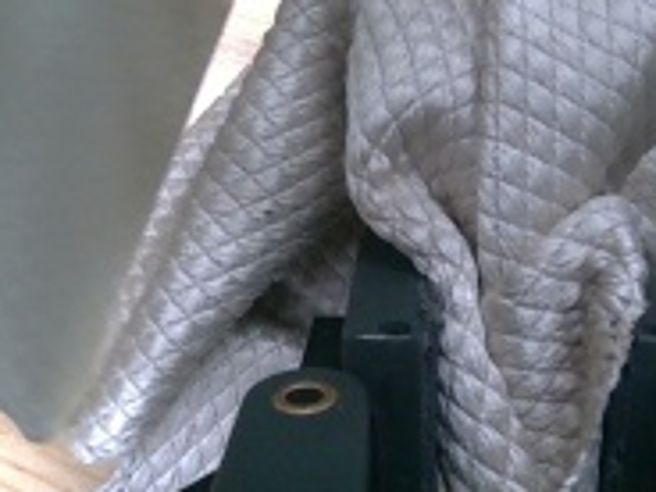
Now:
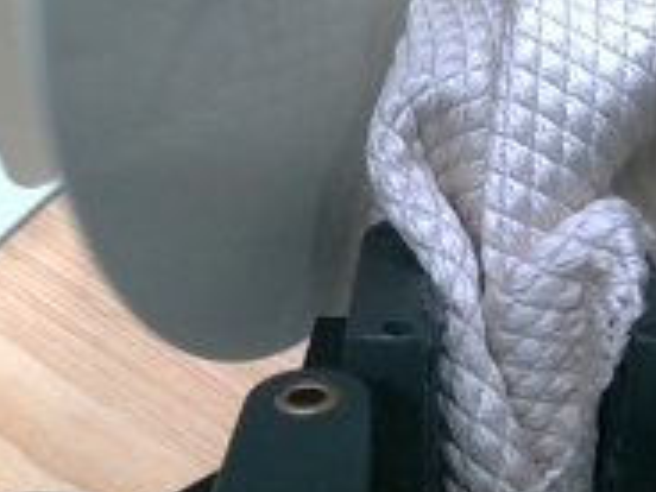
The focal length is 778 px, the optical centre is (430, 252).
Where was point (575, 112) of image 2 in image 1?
moved
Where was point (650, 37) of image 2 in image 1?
moved
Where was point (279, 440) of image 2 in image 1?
on the gripper
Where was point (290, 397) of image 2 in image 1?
on the gripper
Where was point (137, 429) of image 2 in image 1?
out of view
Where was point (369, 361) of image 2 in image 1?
on the gripper
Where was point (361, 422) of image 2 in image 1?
on the gripper
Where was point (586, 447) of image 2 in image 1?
moved
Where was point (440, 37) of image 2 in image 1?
moved
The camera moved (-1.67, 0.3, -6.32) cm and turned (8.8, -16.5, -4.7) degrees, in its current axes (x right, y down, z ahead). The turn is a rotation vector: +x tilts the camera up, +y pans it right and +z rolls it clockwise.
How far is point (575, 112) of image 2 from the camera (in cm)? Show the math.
Match in image 1: it moved, so can't triangulate
Estimated depth ~ 8.1 cm
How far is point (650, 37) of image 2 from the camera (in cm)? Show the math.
Match in image 1: it moved, so can't triangulate
Estimated depth ~ 8.2 cm
